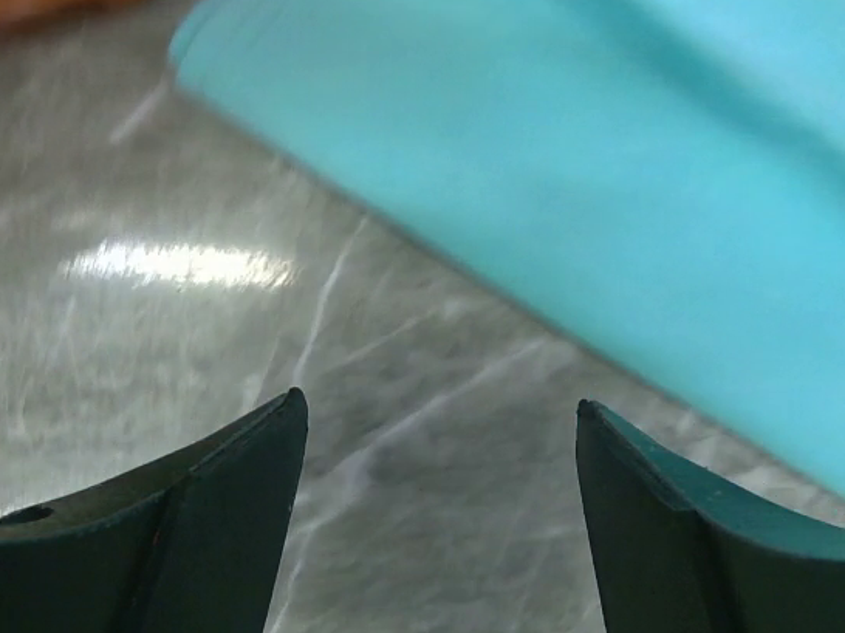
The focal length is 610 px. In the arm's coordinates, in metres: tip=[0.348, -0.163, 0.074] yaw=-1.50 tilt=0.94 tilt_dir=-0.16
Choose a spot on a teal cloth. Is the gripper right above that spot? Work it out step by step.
Teal cloth: at (698, 161)
Where the gripper would land: (394, 395)
Offset right in the picture: about 0.115 m
Offset up in the picture: about 0.089 m
Picture right, in the arm's axes = (cos(yaw), sin(yaw)) = (cos(-1.50), sin(-1.50)) = (0.071, -0.997)
Picture up, in the arm's axes = (-sin(yaw), cos(yaw)) = (0.997, 0.071)
Move = offset right * picture right + offset up * picture up = 0.115 * (0.071, -0.997) + 0.089 * (0.997, 0.071) = (0.097, -0.108) m
New position = tip + move = (0.348, -0.163) + (0.097, -0.108) = (0.445, -0.271) m
Length of the move = sqrt(0.097^2 + (-0.108)^2) = 0.145 m
Lined up (within 0.02 m)? 0.145 >= 0.02, so no
